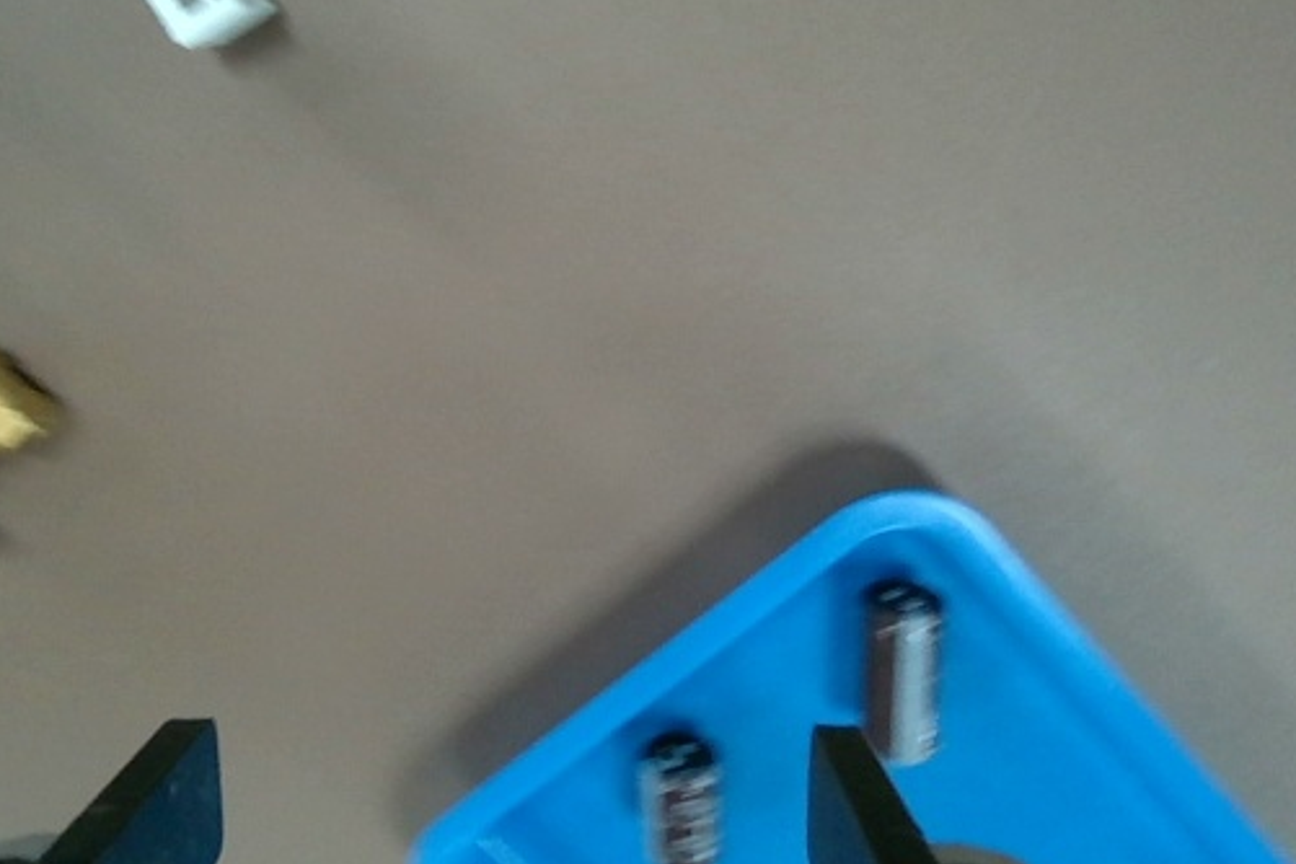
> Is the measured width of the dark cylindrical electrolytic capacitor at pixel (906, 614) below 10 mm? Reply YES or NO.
NO.
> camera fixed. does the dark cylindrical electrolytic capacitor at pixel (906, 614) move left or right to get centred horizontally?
Left.
